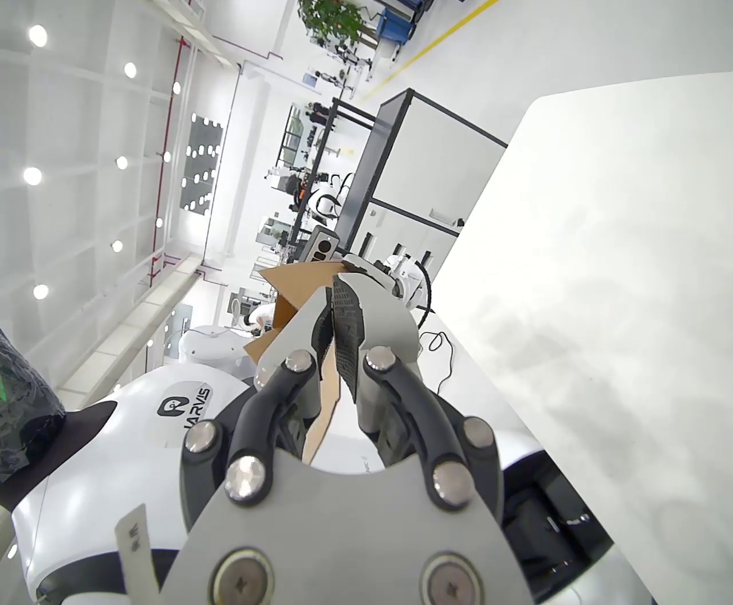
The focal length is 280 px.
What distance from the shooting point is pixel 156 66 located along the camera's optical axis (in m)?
4.945

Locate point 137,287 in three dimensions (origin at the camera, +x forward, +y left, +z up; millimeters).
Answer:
(5862, 4813, 139)

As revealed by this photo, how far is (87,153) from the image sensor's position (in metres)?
4.062

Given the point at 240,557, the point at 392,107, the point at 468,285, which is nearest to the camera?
the point at 240,557

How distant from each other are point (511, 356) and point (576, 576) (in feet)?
1.958

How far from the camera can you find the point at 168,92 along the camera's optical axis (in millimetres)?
5477

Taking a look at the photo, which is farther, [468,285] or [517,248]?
[468,285]

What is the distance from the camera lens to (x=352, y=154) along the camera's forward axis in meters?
4.962

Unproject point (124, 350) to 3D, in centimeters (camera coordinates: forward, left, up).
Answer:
(462.0, 404.6, -97.1)

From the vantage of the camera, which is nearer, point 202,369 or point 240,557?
point 240,557

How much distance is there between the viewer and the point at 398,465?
61 millimetres

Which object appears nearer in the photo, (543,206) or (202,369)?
(202,369)

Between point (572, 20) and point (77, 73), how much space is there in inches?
231.51

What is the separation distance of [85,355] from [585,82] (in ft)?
22.822

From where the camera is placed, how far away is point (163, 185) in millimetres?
6044

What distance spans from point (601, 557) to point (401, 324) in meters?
0.936

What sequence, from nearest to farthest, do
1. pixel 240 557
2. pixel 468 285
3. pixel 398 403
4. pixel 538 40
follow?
1. pixel 240 557
2. pixel 398 403
3. pixel 468 285
4. pixel 538 40

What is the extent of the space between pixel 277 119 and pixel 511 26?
17.645 ft

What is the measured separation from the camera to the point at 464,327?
683 millimetres

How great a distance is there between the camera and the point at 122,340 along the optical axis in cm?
477.3

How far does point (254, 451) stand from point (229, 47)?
805.2cm

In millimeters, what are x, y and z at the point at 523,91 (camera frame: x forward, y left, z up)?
(1709, -1095, 1343)

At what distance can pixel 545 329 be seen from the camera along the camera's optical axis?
0.485 m
